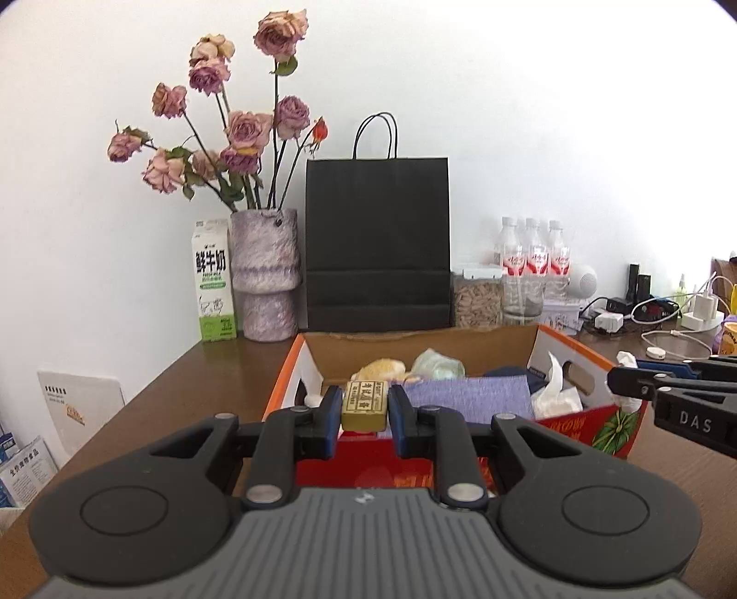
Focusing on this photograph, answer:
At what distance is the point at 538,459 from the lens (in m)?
0.068

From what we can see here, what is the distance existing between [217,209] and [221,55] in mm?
341

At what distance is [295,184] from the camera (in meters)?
0.666

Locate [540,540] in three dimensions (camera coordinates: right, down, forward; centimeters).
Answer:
(2.9, 3.9, 4.2)

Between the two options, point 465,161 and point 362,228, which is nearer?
point 362,228

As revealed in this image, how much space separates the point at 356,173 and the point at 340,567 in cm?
60.3

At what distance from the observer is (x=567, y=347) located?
37.2cm

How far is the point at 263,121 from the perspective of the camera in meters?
0.467

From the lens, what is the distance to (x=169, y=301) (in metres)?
0.718

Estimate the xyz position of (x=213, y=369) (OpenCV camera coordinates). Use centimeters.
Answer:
(-24.2, 9.6, 50.2)

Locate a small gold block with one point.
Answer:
(364,402)

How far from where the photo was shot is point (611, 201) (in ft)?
2.269

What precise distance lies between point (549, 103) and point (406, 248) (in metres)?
0.543

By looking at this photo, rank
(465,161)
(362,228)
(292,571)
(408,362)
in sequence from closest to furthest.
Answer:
(292,571) < (408,362) < (362,228) < (465,161)

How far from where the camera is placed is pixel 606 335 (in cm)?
58.7

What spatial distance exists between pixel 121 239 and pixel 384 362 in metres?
0.732

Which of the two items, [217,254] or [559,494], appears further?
[217,254]

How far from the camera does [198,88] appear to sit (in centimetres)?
39.5

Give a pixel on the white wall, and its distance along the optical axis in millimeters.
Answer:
(530, 115), 646 millimeters
